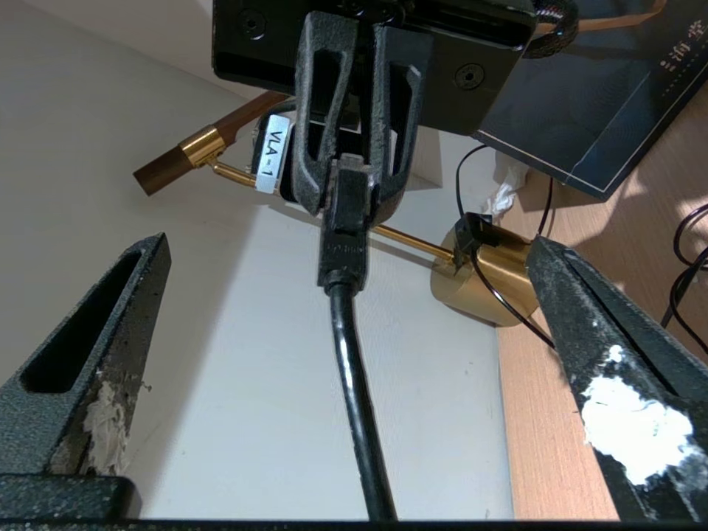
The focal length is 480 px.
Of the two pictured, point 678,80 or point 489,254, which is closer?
point 678,80

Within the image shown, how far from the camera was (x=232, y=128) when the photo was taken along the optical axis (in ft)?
1.908

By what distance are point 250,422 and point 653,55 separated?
55.2 cm

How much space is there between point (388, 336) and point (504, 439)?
0.190 m

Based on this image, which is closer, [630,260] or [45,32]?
[630,260]

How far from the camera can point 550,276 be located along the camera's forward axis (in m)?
0.120

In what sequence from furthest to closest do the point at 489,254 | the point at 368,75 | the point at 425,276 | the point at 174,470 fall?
the point at 425,276 > the point at 489,254 > the point at 174,470 > the point at 368,75

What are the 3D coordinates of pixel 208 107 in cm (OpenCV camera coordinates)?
(-23.6, -25.4, 74.9)

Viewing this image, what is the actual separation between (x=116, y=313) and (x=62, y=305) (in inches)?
18.48

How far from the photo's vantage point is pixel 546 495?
0.522m

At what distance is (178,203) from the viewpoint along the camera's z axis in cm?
61.9

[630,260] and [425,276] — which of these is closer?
[630,260]

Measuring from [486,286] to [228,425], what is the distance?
0.347 m

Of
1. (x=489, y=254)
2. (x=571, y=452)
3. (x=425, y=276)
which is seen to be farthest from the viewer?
(x=425, y=276)

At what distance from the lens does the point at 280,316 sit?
590 mm

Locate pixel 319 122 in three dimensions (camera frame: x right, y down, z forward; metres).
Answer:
(-0.011, -0.043, 0.142)

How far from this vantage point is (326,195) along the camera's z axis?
0.127 metres

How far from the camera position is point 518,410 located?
0.614m

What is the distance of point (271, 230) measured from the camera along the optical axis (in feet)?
2.184

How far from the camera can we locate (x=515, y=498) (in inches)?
22.14

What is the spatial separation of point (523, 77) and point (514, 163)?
286mm

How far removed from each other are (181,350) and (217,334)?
1.83 inches

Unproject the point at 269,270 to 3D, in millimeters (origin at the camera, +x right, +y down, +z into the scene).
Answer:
(-114, 6, 625)
